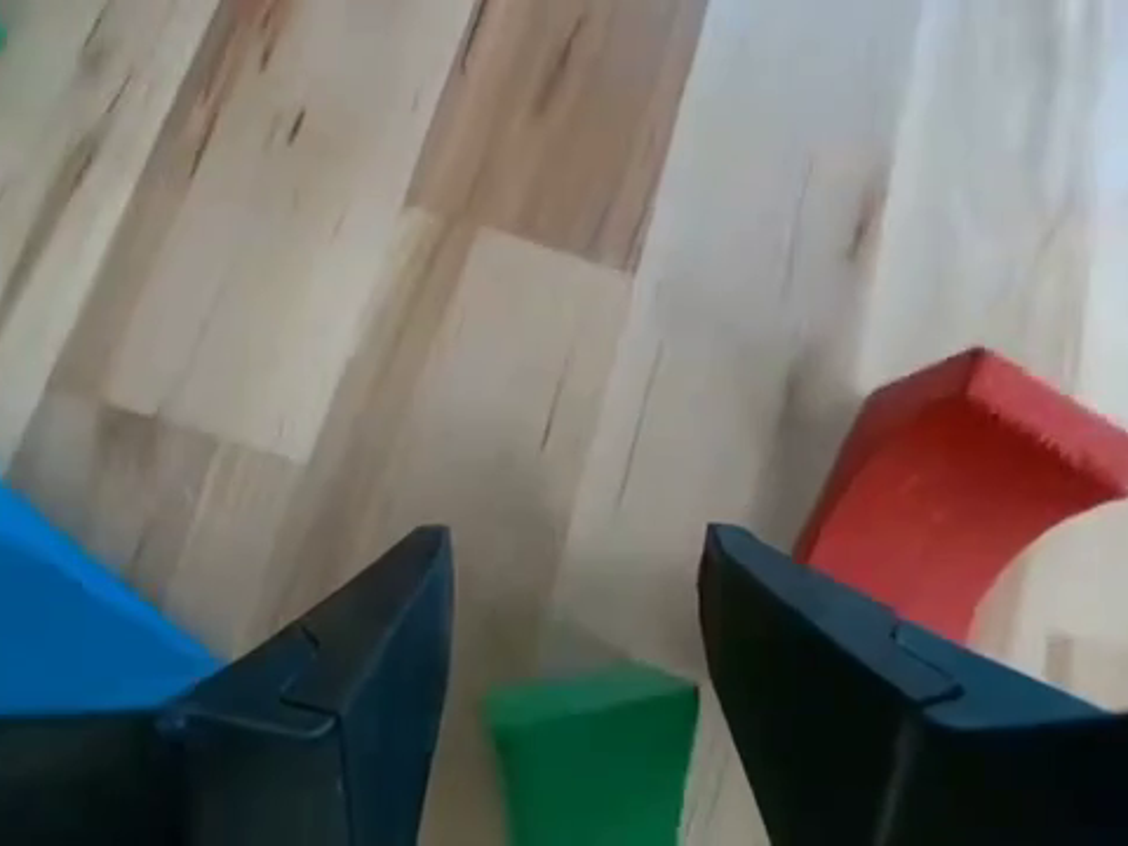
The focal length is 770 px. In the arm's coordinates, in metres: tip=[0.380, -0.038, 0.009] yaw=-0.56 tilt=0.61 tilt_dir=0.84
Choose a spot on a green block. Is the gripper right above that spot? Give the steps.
Green block: pixel (593, 732)
Going straight down, the gripper lands at: (558, 564)
Offset right in the image ≈ 0.003 m
Offset up in the image ≈ -0.025 m
Image right, in the arm's axes = (cos(yaw), sin(yaw)) = (cos(-0.56), sin(-0.56)) = (0.847, -0.531)
Image up, in the arm's axes = (-sin(yaw), cos(yaw)) = (0.531, 0.847)
Move = offset right × image right + offset up × image up = 0.003 × (0.847, -0.531) + (-0.025) × (0.531, 0.847) = (-0.011, -0.023) m
New position = tip + move = (0.380, -0.038) + (-0.011, -0.023) = (0.369, -0.061) m
Length of the move = √((-0.011)² + (-0.023)²) = 0.025 m
Lined up (within 0.02 m)? 0.025 ≥ 0.02, so no
